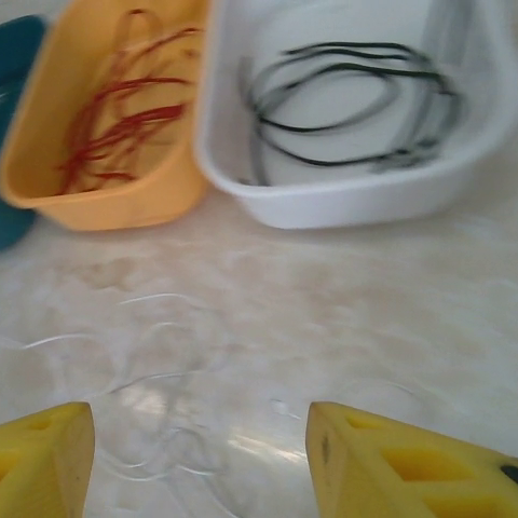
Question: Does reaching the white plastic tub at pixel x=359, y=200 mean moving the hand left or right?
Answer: To line up with the white plastic tub at pixel x=359, y=200, the gripper must shift right.

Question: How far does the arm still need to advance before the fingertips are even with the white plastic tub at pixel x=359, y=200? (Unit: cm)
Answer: To be level with the white plastic tub at pixel x=359, y=200, the gripper must still advance 14.2 cm.

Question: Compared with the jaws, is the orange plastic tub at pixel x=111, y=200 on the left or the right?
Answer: With respect to the fingers, the orange plastic tub at pixel x=111, y=200 is located on the left.

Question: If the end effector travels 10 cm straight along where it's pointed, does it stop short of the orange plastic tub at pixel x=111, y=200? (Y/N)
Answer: Y

